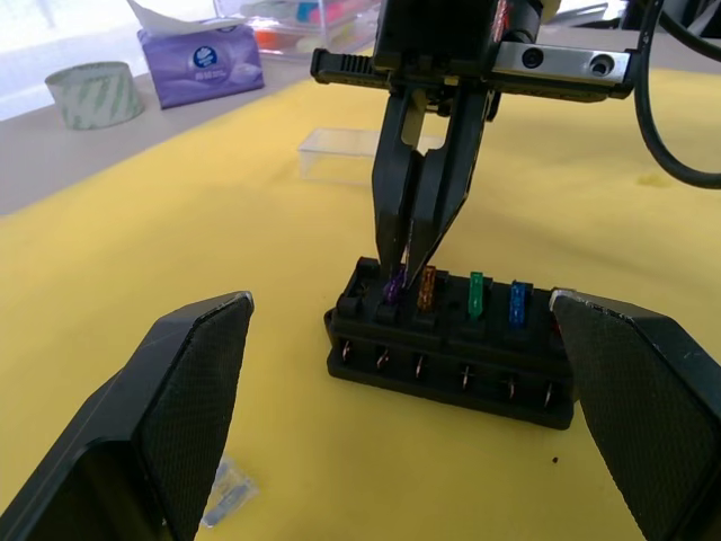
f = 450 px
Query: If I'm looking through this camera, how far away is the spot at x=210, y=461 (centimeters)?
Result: 7.6
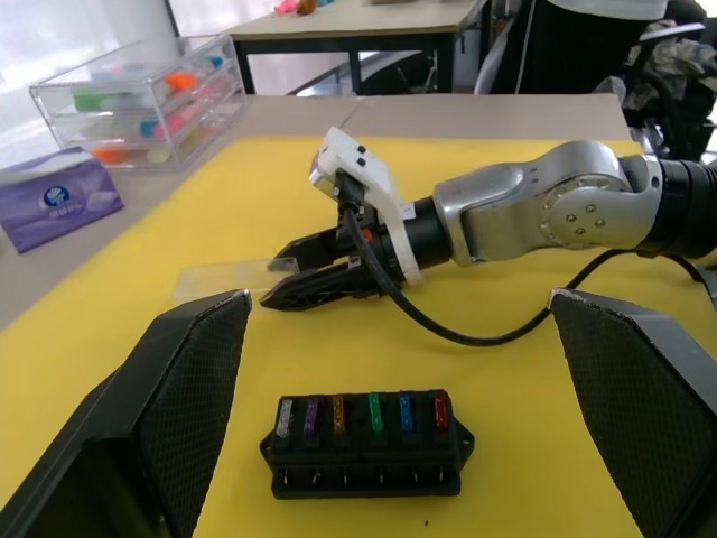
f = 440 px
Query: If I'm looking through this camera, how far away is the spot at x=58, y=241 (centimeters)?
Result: 47.4
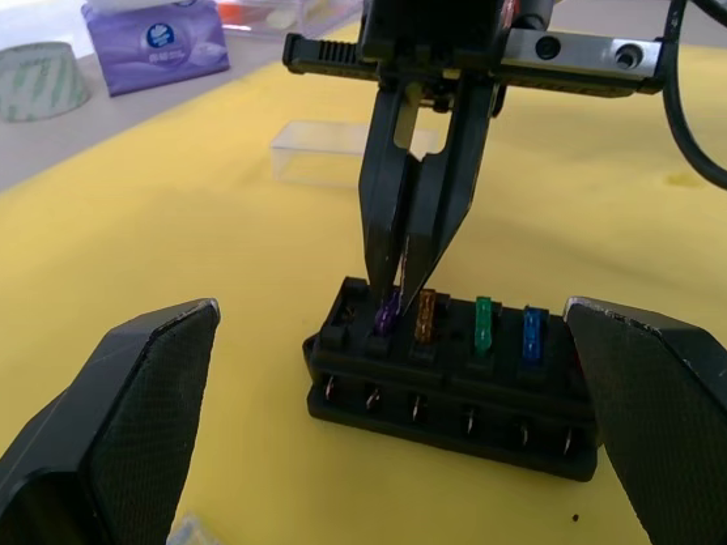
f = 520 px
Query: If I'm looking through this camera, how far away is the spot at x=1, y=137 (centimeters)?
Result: 40.0
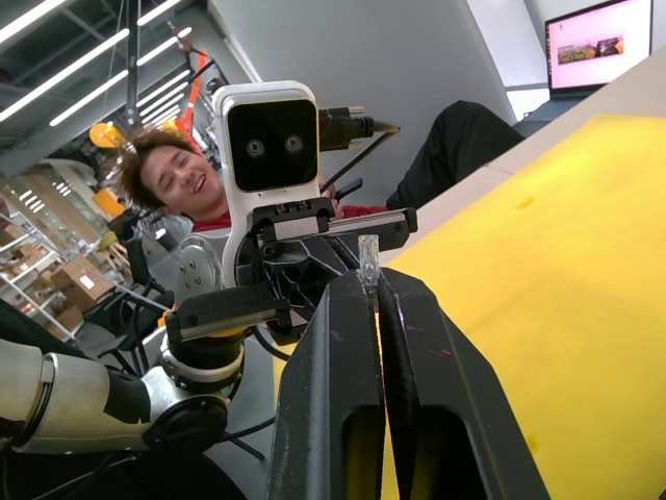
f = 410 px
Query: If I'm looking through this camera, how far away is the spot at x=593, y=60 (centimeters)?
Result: 113.6
